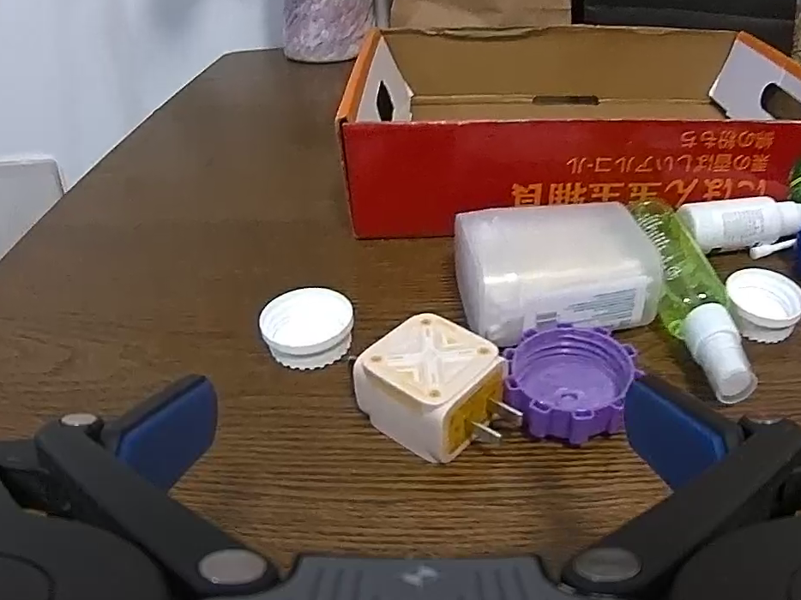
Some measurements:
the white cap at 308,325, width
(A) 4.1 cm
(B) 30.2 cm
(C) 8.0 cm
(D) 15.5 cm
(A)
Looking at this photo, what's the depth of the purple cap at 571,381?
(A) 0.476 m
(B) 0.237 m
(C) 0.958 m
(B)
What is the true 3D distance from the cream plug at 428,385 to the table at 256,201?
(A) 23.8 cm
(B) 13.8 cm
(A)
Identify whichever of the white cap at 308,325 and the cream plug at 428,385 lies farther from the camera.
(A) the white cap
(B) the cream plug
(A)
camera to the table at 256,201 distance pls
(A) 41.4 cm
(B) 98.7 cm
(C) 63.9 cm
(A)
